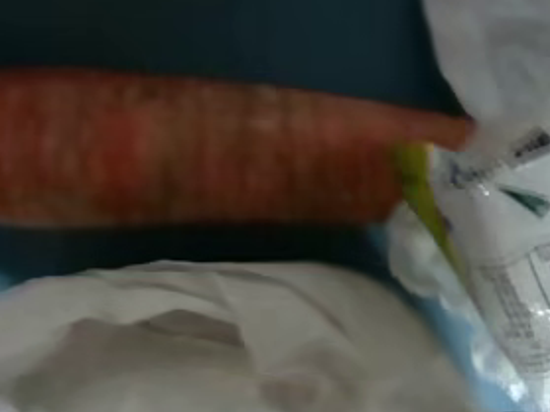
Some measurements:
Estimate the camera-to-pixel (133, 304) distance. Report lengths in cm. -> 8.5 cm
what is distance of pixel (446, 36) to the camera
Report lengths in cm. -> 11.8 cm
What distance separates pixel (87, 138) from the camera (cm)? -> 9.4 cm
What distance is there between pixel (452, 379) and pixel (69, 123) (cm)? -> 6.9 cm
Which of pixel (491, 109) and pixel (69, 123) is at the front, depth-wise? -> pixel (69, 123)
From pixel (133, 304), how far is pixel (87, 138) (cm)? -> 2.6 cm
